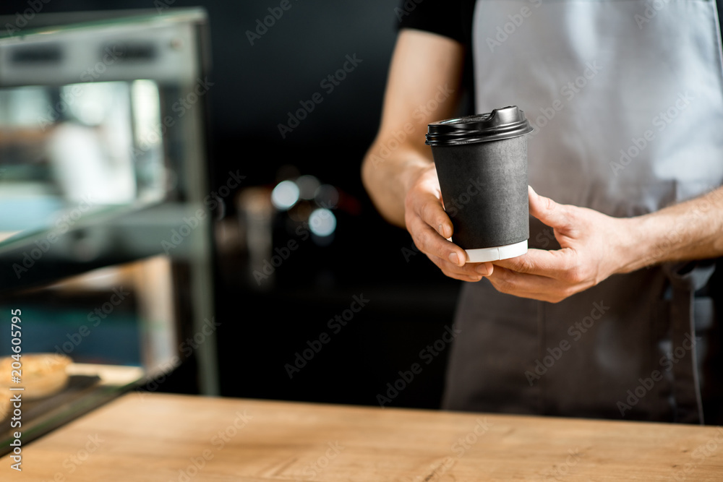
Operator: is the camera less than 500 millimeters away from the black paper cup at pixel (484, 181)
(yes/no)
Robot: no
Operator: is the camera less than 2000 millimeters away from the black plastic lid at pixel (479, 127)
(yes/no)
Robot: yes
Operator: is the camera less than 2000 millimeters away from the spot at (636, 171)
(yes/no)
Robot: yes
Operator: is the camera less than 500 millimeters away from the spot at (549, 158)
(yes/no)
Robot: no
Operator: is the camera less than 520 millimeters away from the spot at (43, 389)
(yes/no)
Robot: no
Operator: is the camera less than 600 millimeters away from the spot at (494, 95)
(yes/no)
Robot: no
